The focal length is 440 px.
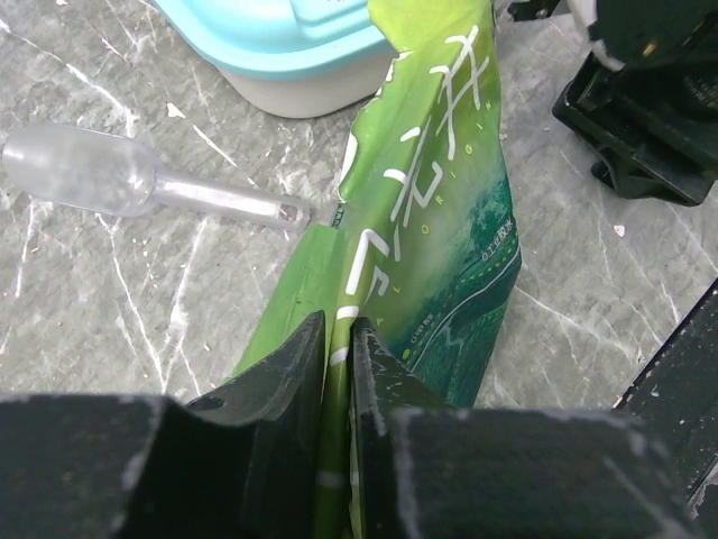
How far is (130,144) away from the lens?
0.361 meters

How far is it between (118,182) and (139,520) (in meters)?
0.381

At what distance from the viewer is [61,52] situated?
416 millimetres

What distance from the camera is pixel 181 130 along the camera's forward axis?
381 mm

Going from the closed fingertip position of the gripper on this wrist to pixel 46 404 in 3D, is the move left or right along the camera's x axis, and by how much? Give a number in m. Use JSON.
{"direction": "left", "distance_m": 0.019}

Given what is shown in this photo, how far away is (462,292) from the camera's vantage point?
20.2cm

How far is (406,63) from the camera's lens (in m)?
0.172

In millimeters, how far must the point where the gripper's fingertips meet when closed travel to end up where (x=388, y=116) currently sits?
78

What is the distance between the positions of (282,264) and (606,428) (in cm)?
31.4

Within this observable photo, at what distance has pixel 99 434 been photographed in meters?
0.032

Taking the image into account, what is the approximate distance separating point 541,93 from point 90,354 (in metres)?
0.420

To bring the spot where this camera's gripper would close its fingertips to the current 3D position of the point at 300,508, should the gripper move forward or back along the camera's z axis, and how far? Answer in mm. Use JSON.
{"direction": "back", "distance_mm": 56}

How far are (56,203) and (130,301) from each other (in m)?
0.115

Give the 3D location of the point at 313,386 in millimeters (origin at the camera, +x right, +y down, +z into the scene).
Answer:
(-11, 29, 110)

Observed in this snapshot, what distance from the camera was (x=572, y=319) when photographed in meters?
0.314

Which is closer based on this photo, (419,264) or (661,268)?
(419,264)

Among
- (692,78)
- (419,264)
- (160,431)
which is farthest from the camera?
(692,78)

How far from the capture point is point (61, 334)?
32.6cm

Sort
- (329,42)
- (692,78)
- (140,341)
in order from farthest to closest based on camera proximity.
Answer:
(140,341), (329,42), (692,78)

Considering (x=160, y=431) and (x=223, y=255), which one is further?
(x=223, y=255)

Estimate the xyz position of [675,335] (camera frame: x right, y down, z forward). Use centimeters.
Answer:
(22.8, 4.5, 31.0)

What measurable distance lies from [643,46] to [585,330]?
0.692 feet

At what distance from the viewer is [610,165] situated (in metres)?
0.286

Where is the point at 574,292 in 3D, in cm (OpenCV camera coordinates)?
(15.9, 1.5, 32.0)

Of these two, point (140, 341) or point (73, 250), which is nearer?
point (140, 341)

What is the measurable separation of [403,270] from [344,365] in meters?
0.057

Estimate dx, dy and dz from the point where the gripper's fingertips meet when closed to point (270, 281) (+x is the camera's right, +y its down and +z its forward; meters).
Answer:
(-0.059, -0.011, 0.183)
